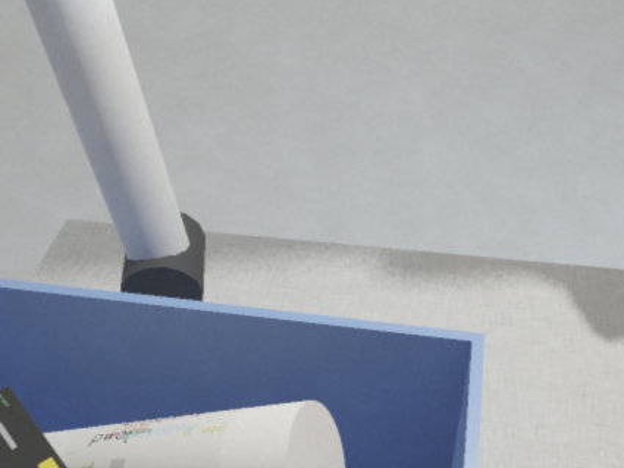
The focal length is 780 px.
Of pixel (146,75) and pixel (435,437), which sits deeper in the scene? Use a full sentence.

Seen from the camera, of pixel (146,75) and pixel (435,437) the further one is pixel (146,75).

Work out how far pixel (100,454) is from the camera's viewpoint. Use a full sentence.

Pixel (100,454) sits 45.1 centimetres from the camera.

I want to know how far pixel (241,150) is from the camera. Use a full sentence.

Measured from the camera, pixel (241,150) is 249.0 centimetres away.

